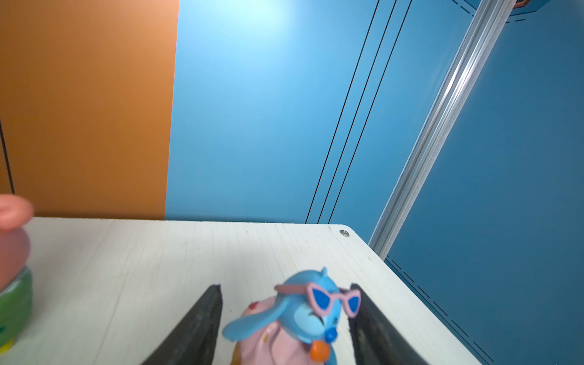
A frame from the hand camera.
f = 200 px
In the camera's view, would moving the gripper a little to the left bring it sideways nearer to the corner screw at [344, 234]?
no
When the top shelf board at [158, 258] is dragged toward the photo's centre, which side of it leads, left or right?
right
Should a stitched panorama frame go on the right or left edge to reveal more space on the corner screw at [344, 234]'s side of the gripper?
right
